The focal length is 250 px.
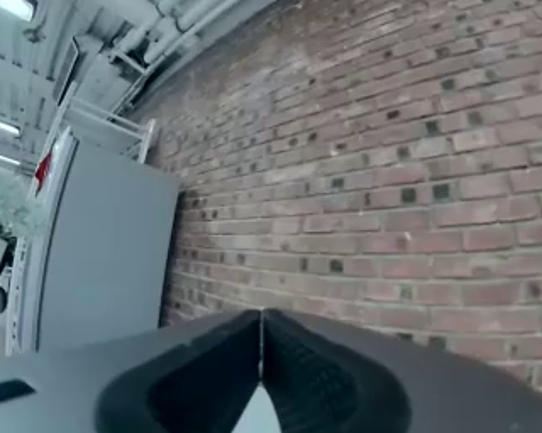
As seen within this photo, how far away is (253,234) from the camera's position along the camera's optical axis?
0.904 meters

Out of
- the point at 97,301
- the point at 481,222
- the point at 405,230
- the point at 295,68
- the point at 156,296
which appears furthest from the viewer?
the point at 156,296

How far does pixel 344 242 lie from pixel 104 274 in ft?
2.837

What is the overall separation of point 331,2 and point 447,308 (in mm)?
1223

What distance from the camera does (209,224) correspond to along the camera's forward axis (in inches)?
42.38

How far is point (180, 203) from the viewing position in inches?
49.66

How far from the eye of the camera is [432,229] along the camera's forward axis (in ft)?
1.819

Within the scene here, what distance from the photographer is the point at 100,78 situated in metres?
1.809

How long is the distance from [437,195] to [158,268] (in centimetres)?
106.4

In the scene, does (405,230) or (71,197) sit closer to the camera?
(405,230)

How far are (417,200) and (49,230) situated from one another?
3.703ft

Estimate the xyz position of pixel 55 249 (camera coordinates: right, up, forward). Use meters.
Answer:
(-0.739, -0.138, 0.730)

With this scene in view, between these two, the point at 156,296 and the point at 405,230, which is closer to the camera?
the point at 405,230

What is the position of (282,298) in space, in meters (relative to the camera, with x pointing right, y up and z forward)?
(0.034, -0.253, 0.781)

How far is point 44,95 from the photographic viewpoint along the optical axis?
2344 millimetres

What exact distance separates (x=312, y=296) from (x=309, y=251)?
131 millimetres

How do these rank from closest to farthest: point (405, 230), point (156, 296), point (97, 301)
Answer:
point (405, 230)
point (97, 301)
point (156, 296)

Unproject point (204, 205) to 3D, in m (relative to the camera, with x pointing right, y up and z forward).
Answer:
(-0.300, 0.046, 1.127)

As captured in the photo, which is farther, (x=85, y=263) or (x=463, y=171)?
(x=85, y=263)

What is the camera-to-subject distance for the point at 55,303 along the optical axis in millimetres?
720

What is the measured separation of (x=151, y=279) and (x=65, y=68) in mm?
2215

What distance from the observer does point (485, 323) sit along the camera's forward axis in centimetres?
44.6

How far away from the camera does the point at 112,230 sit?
90.5 cm
